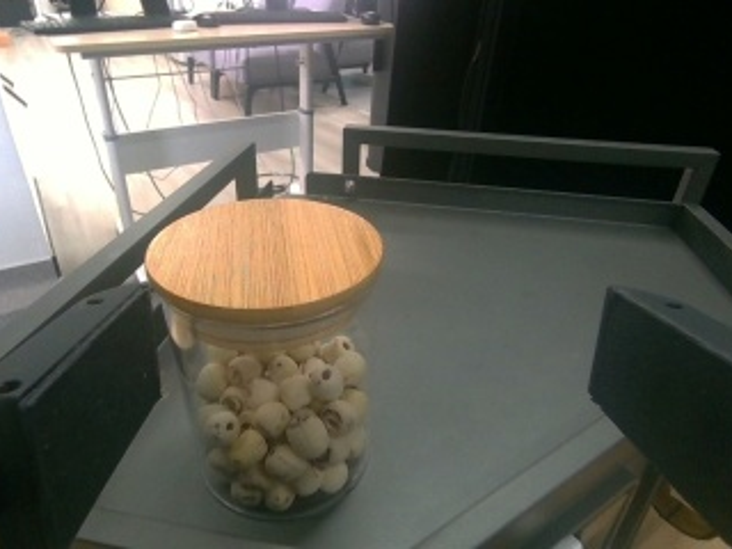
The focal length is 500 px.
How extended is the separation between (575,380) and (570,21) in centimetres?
124.3

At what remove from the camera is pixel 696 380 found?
0.074 metres

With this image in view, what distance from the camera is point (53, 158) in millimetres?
2361

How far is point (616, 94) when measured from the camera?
1.146 m

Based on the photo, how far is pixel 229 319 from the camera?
115mm

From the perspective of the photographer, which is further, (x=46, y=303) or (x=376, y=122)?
(x=376, y=122)

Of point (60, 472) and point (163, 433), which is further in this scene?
point (163, 433)

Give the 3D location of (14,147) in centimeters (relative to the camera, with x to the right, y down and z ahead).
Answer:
(-98.5, -35.7, 131.8)

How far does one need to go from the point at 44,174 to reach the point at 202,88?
1161mm

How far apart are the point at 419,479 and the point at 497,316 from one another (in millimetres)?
111

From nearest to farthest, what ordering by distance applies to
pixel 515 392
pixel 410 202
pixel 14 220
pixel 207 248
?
pixel 207 248, pixel 515 392, pixel 410 202, pixel 14 220

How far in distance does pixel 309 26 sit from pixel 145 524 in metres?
1.578

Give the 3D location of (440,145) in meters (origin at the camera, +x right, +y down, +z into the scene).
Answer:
(0.053, -0.093, 0.362)

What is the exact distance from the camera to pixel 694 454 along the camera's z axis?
7.5cm

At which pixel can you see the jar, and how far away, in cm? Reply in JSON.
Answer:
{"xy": [271, 378], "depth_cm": 13.0}

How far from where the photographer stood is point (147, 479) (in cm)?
16.9

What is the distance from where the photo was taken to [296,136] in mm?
1983

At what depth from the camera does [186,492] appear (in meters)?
0.166
